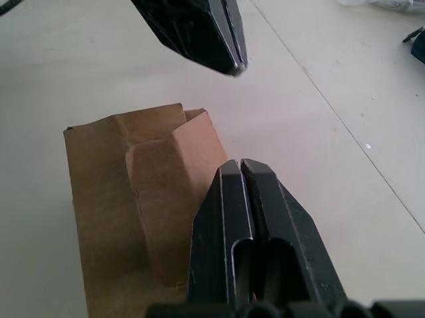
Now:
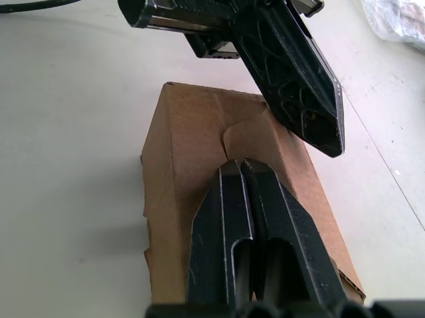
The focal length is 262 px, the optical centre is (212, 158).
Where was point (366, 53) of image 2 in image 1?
[328, 25]
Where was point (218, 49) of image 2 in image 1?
moved
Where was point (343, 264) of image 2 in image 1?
hidden
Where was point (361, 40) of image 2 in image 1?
[321, 12]
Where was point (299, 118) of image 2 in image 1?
moved
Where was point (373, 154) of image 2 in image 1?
[341, 133]
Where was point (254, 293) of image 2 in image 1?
on the gripper
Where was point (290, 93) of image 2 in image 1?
moved
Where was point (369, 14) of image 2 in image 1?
out of view
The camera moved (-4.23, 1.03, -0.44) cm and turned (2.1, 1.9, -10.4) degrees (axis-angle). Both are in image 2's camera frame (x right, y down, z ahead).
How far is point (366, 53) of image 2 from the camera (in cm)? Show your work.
Match in image 1: (328, 25)
Lens distortion: small
Without the rotation = (328, 25) rotated by (-2.1, -1.9, 10.4) degrees = (336, 60)
Shift in x = 336 - 366 = -30 px
Pixels from centre = 336 - 212 = 124 px
Depth = (focal length * move right - pixels from centre * move ahead) / shift = (262 * (-4.23) - 124 * (-0.44)) / (-30) = (-1108.26 - (-54.56)) / (-30) = -1053.7 / (-30) = 35.1 cm
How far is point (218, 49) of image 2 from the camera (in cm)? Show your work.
Match in image 1: it moved, so can't triangulate
Depth ~ 12.6 cm
